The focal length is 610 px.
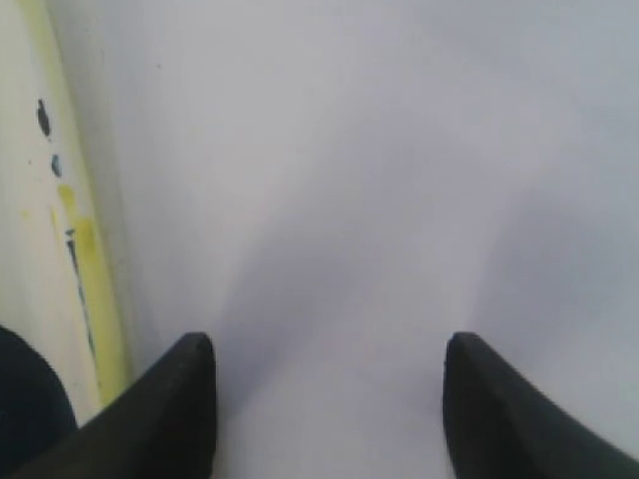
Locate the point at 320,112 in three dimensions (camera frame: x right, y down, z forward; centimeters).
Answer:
(0.0, -3.0, 14.1)

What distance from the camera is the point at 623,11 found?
0.14 m

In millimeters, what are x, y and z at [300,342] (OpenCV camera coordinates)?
(-4, 22, 133)

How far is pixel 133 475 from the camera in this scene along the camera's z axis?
0.07 meters

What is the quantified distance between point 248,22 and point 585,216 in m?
0.09

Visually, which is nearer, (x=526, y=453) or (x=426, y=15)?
(x=526, y=453)

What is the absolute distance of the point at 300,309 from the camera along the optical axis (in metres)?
0.13

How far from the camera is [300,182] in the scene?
5.45 inches

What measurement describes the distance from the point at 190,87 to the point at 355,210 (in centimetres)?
4.9

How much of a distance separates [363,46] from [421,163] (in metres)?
0.03

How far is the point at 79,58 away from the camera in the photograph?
0.14 m

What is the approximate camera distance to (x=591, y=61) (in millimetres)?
141

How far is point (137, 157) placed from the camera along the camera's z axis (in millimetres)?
139

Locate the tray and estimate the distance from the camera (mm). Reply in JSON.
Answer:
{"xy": [3, 194], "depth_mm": 135}

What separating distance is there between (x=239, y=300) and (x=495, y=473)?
0.07 meters

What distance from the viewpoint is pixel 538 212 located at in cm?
13.7

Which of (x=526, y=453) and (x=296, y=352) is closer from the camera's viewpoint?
(x=526, y=453)

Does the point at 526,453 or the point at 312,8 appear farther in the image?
the point at 312,8
